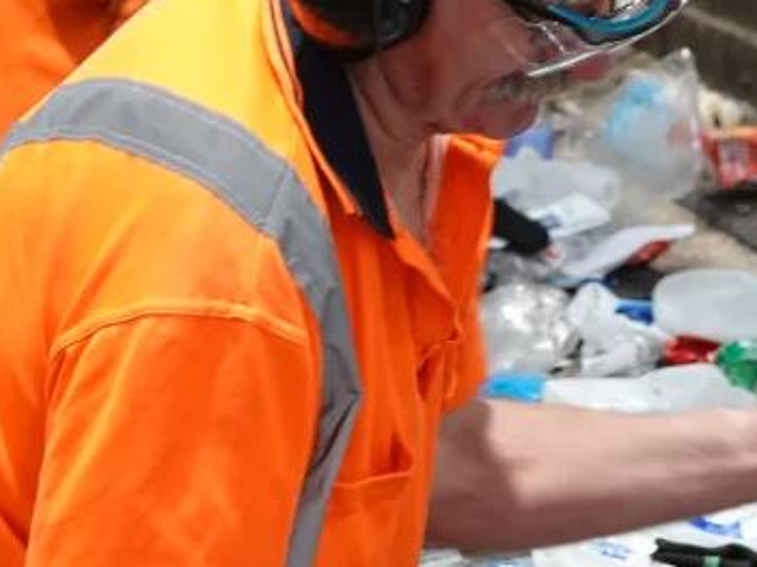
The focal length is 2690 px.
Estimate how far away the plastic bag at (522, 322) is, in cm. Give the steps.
Endpoints: (527, 281), (527, 374)
Real size ≈ 16.6 cm
Size in the image = 374 - 281 = 93 px
Depth = focal length * real size / size in the image = 2690 * 16.6 / 93 = 480.2 cm
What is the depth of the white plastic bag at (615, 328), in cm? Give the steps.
Endpoints: (572, 338), (667, 338)
Real size ≈ 16.7 cm
Size in the image = 667 - 572 = 95 px
Depth = focal length * real size / size in the image = 2690 * 16.7 / 95 = 472.9 cm
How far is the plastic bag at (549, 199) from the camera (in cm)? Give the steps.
Endpoints: (492, 183), (619, 208)
Real size ≈ 27.5 cm
Size in the image = sqrt((619 - 492)^2 + (208 - 183)^2) = 129 px
Depth = focal length * real size / size in the image = 2690 * 27.5 / 129 = 573.4 cm
